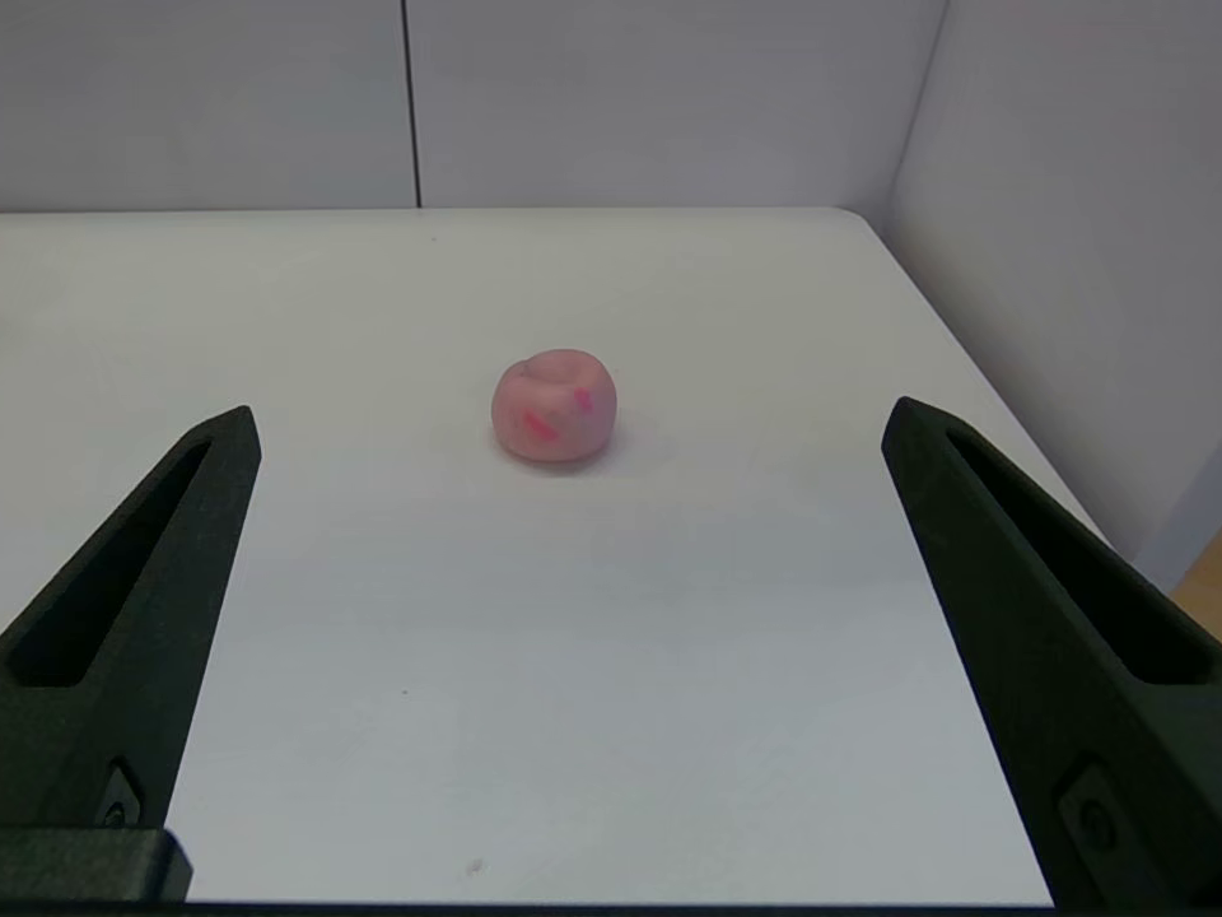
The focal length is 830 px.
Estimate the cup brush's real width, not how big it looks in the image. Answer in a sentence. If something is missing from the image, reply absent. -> absent
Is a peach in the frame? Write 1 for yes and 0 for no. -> 1
